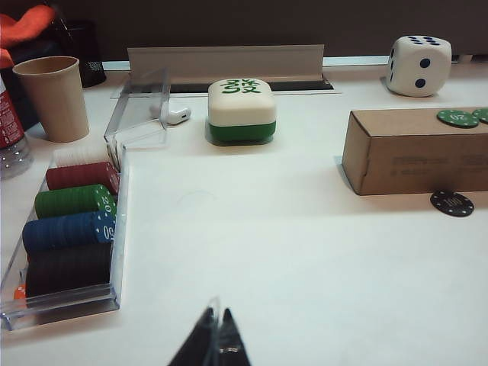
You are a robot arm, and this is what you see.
1. To make the centring error on the paper cup worse, should the camera be rotated left or right?
Right
2. If this photo were rotated a quarter turn clockwise, would the paper cup end up above or below the large die @ column 418, row 65?
Above
3. With the camera turning leftward, would whatever is at the centre of the current view leave the shot earlier or later than the large die @ column 418, row 65?
Later
